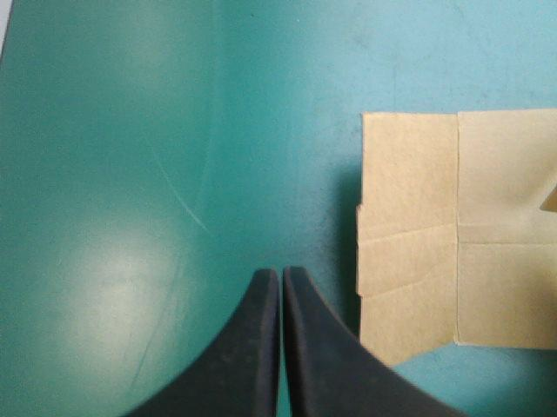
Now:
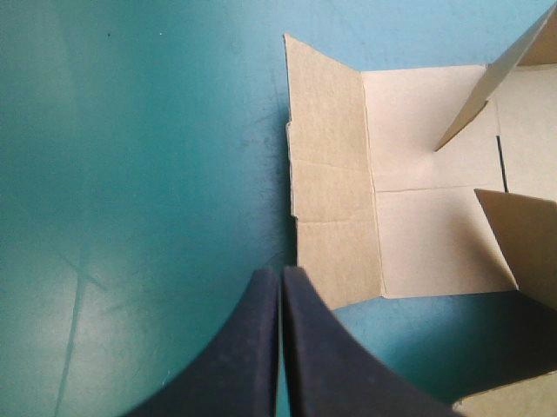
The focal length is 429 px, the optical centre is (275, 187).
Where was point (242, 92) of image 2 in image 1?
[363, 83]
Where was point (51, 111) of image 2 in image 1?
[192, 75]
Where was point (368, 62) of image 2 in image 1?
[489, 73]
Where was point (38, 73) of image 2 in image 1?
[186, 40]
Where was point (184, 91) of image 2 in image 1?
[310, 75]
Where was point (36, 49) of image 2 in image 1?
[187, 18]
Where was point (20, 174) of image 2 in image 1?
[157, 125]
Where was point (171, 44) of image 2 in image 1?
[305, 31]
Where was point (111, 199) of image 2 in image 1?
[231, 160]
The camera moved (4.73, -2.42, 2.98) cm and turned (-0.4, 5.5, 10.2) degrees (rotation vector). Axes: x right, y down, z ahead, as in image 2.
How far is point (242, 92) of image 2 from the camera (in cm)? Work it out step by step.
Match in image 1: (363, 83)
Lens distortion: small
Corrected for the turn = (363, 83) rotated by (0.4, -5.5, -10.2) degrees = (301, 71)
Parallax in x = 301 − 242 = 59 px
Pixels from centre = 301 − 275 = 26 px
Depth = (focal length × move right − pixels from centre × move ahead) ÷ parallax = (429 × 4.73 − 26 × 2.98) ÷ 59 = (2029.17 − 77.48) ÷ 59 = 1951.69 ÷ 59 = 33.1 cm
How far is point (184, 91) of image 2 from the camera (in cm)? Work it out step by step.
Match in image 1: (310, 75)
Lens distortion: small
Corrected for the turn = (310, 75) rotated by (0.4, -5.5, -10.2) degrees = (248, 71)
Parallax in x = 248 − 184 = 64 px
Pixels from centre = 248 − 275 = -27 px
Depth = (focal length × move right − pixels from centre × move ahead) ÷ parallax = (429 × 4.73 − (-27) × 2.98) ÷ 64 = (2029.17 − (-80.46)) ÷ 64 = 2109.63 ÷ 64 = 33.0 cm
